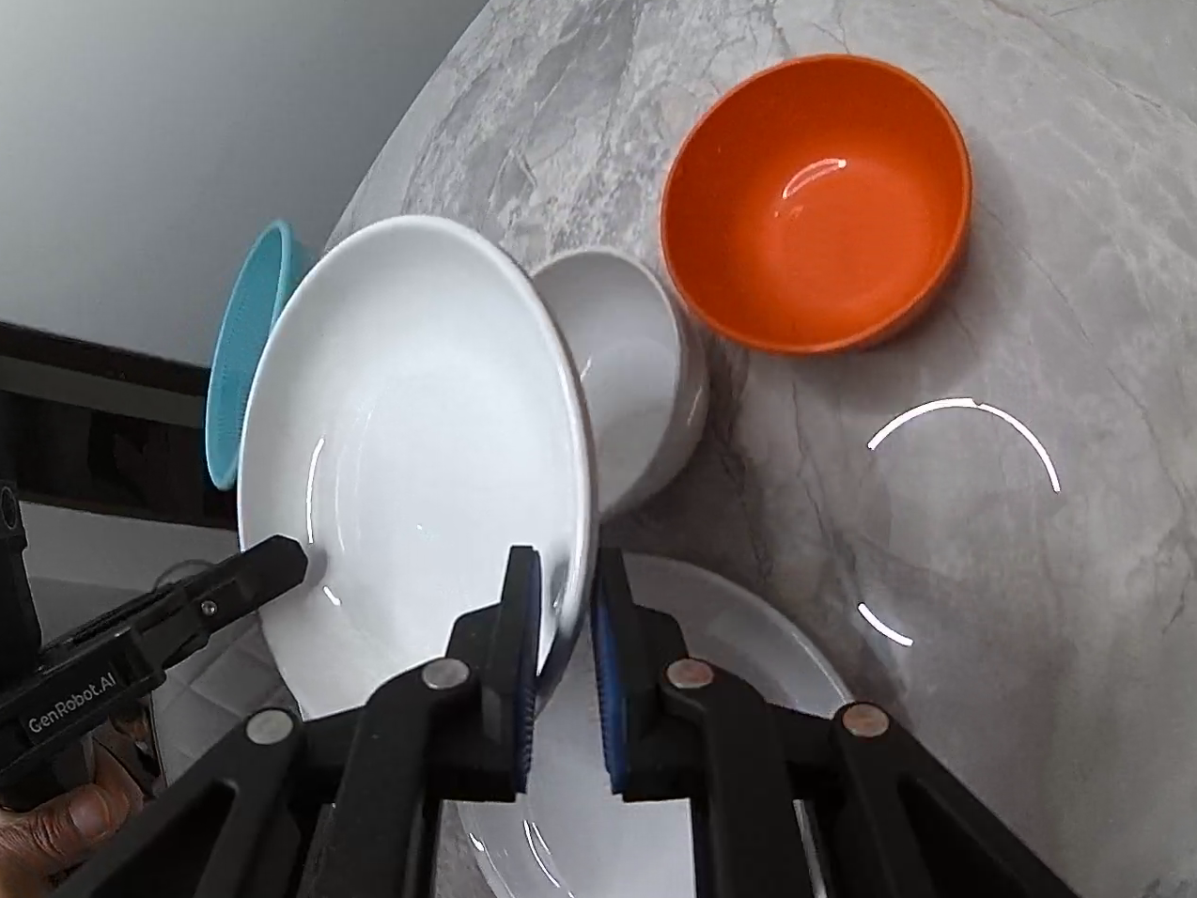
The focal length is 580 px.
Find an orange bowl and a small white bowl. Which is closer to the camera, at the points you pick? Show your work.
Orange bowl: pixel (816, 209), depth ≈ 20.2 cm
Small white bowl: pixel (633, 378), depth ≈ 25.7 cm
Comparison: 20.2 < 25.7
Closer: orange bowl
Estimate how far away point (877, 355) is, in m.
0.185
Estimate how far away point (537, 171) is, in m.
0.344
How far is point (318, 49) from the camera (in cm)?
74.5
